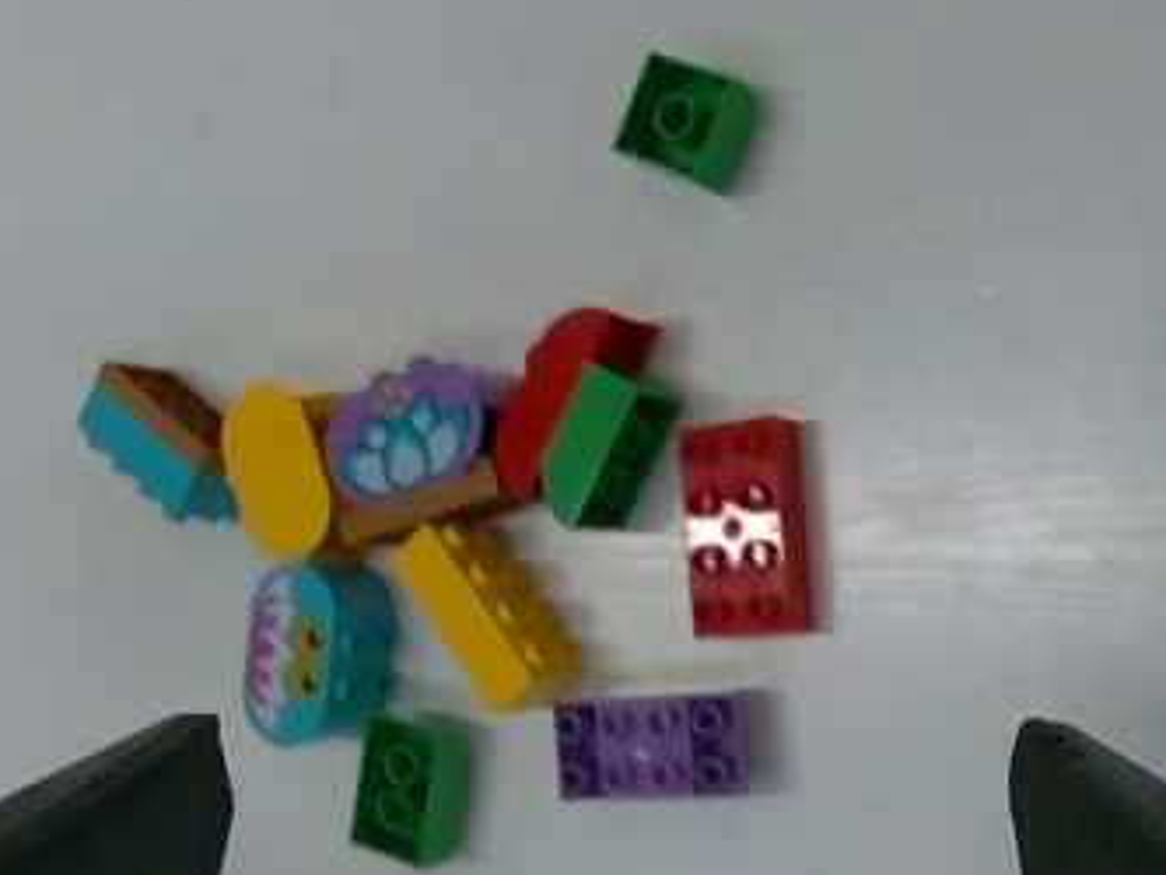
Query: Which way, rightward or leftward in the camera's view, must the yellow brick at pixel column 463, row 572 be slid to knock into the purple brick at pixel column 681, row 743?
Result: rightward
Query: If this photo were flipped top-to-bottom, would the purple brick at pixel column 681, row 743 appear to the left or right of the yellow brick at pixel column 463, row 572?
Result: right
